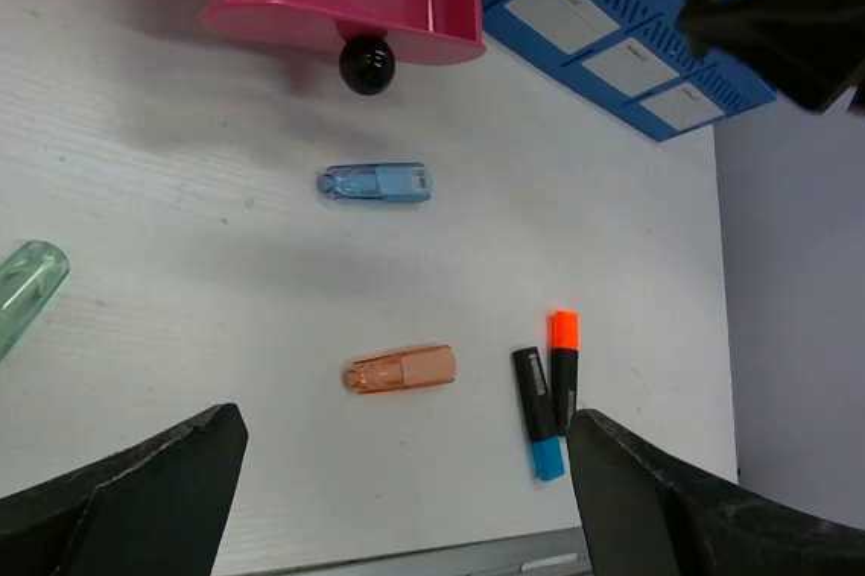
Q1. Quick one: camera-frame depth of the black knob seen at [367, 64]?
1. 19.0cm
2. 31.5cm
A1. 2. 31.5cm

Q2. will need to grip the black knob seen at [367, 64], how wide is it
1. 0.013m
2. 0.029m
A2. 2. 0.029m

